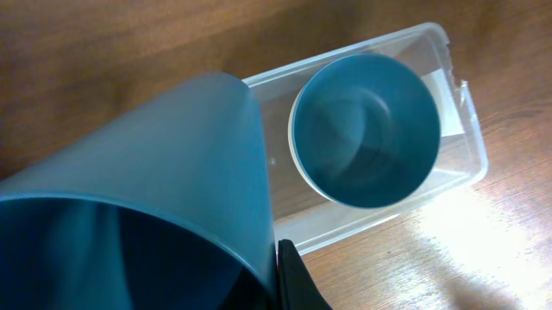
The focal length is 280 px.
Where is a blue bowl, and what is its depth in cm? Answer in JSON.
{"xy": [365, 133], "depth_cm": 37.0}
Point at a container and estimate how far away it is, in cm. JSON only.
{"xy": [315, 222], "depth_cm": 38.7}
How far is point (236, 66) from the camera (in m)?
0.380
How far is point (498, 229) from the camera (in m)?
0.420
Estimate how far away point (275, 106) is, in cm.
38.4
